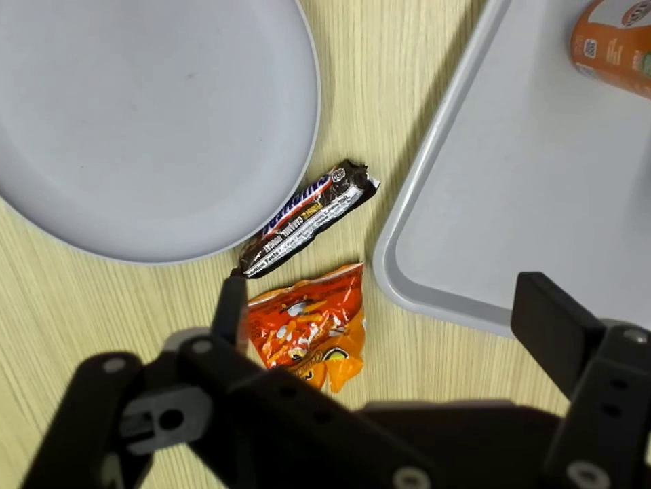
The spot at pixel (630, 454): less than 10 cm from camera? yep
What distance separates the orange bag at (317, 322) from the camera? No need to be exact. about 40 cm
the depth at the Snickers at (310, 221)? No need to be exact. about 38 cm
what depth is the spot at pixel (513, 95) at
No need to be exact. about 36 cm
